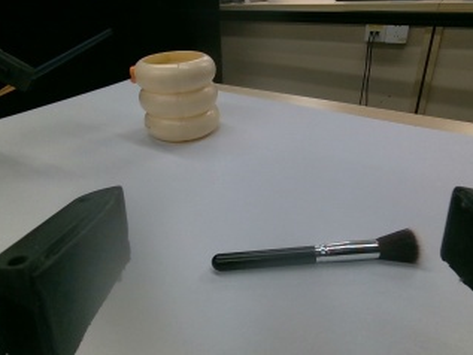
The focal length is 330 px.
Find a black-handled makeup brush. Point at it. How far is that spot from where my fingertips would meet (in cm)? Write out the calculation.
Where the fingertips would meet: pixel (280, 194), depth ≈ 11.2 cm
Black-handled makeup brush: pixel (315, 252), depth ≈ 23.3 cm
Ahead = object depth − fingertip depth = 23.3 − 11.2 = 12.1 cm
Right of the fingertips ≈ 3.5 cm
Down from the fingertips ≈ 4.9 cm
Straight-line distance = √(ahead² + right² + down²) = √(12.1² + 3.5² + 4.9²) = 13.5 cm
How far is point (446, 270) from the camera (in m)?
0.224
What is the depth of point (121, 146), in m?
0.422
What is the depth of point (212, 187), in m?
0.330
